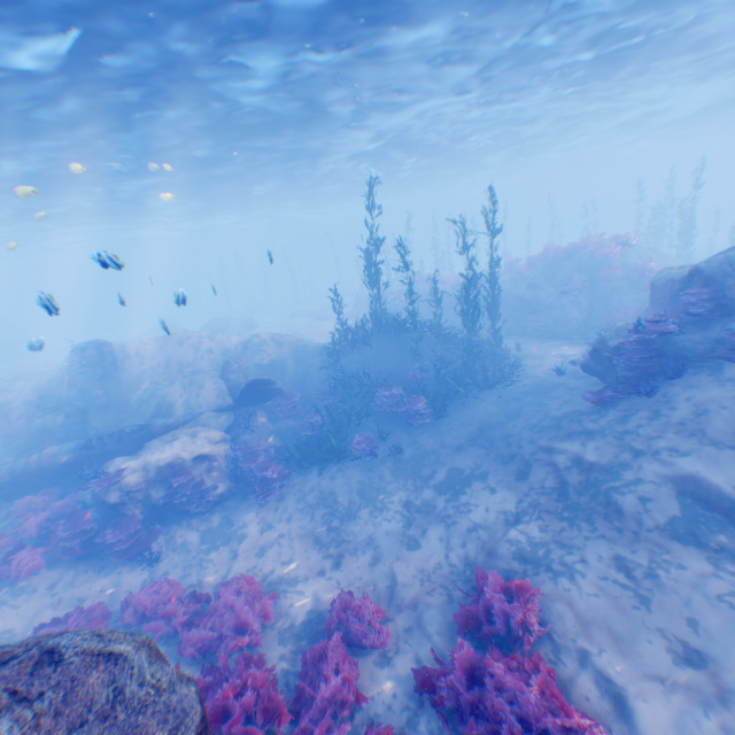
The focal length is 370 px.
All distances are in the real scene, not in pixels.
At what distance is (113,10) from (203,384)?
37.8 ft

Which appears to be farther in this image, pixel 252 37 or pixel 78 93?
pixel 78 93

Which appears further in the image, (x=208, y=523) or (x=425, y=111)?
(x=425, y=111)

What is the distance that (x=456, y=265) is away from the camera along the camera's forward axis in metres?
69.9

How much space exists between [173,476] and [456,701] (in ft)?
33.2

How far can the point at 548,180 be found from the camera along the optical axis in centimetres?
7325

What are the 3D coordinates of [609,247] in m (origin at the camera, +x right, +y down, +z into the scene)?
(13.02, -6.46, 19.80)

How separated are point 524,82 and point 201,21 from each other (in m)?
15.9

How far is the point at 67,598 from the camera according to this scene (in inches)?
386

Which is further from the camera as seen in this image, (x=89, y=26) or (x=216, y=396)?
(x=216, y=396)

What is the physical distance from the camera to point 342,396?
51.4 feet

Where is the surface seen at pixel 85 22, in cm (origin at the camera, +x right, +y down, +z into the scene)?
(-725, -888, 945)

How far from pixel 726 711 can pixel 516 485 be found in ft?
16.5

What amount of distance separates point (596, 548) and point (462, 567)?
2.70 m

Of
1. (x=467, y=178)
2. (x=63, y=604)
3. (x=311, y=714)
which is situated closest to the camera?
(x=311, y=714)

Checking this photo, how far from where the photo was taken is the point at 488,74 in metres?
16.9

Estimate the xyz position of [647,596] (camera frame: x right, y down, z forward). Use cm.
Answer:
(449, 368, 590)

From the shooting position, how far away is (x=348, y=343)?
17438 mm

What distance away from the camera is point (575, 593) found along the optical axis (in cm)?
644

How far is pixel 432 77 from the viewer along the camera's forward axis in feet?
53.3

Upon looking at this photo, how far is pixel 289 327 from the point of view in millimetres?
34125

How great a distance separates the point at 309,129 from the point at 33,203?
21340 millimetres

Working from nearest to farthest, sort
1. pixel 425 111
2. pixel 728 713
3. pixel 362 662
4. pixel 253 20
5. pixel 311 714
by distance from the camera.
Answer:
pixel 728 713 → pixel 311 714 → pixel 362 662 → pixel 253 20 → pixel 425 111
